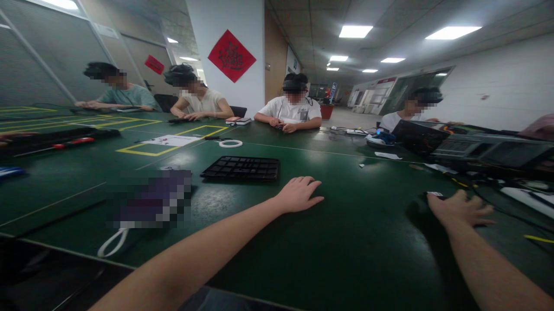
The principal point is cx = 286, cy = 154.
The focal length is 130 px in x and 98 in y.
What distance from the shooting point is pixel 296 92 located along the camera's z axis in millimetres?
1118

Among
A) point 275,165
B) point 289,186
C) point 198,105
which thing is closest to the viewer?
point 289,186

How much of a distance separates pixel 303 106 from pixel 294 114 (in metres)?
0.118

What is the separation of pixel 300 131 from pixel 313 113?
279mm

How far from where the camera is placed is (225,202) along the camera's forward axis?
33.3 centimetres

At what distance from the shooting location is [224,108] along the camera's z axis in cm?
129.6

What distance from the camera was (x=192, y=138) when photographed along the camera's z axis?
0.757 metres

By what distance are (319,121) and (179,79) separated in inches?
47.18

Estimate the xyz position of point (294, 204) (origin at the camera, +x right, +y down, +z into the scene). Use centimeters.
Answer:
(1.8, 14.8, 29.8)

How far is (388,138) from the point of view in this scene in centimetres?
74.4

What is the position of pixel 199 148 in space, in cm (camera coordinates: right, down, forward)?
(-40.5, -3.6, 62.2)

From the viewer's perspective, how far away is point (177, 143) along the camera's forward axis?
67.9cm

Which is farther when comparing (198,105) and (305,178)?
(198,105)

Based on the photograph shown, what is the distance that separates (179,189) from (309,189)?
1.088ft

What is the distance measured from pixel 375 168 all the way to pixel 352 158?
10.8cm

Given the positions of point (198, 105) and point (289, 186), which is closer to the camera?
point (289, 186)

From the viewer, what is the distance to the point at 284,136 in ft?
3.177

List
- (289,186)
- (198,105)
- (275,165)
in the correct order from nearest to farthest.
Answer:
(289,186) < (275,165) < (198,105)

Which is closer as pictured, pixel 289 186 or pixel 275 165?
pixel 289 186

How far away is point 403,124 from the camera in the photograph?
2.998ft

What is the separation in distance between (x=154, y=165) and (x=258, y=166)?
327 millimetres

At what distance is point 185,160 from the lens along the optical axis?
500 millimetres

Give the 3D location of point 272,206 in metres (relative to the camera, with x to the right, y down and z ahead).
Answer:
(-0.029, 0.141, 0.278)
